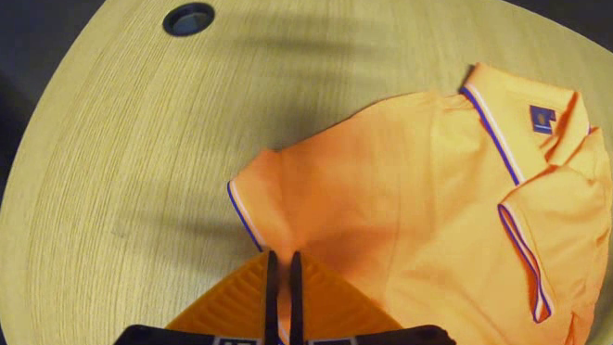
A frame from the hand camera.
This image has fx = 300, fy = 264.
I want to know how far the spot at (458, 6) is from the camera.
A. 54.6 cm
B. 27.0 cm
B. 27.0 cm
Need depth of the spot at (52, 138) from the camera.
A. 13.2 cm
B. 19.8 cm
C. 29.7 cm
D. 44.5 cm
B. 19.8 cm
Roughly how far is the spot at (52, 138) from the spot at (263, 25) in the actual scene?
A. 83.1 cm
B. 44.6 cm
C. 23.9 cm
C. 23.9 cm
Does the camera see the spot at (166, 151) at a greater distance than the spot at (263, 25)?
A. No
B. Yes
A. No
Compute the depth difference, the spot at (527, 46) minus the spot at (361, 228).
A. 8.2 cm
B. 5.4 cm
A. 8.2 cm
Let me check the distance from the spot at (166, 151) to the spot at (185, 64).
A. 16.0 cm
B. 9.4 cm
B. 9.4 cm
